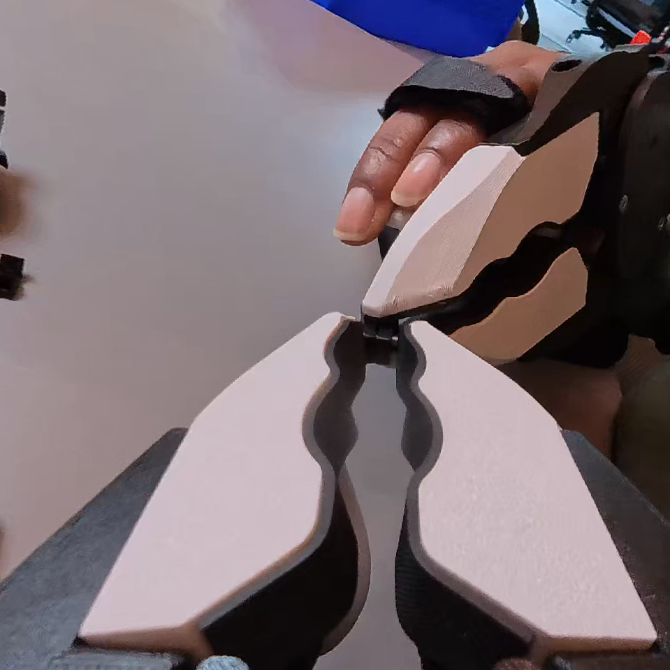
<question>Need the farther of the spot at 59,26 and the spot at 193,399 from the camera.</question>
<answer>The spot at 59,26 is deeper.</answer>
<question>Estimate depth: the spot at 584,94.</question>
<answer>I'd estimate 6.1 inches.</answer>
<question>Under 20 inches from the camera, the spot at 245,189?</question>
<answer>Yep.</answer>
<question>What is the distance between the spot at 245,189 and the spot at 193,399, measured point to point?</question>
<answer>About 6.3 inches, straight-line.</answer>
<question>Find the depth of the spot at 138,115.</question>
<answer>It's roughly 14.0 inches from the lens.</answer>
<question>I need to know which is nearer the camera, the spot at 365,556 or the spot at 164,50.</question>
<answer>The closer one is the spot at 365,556.</answer>
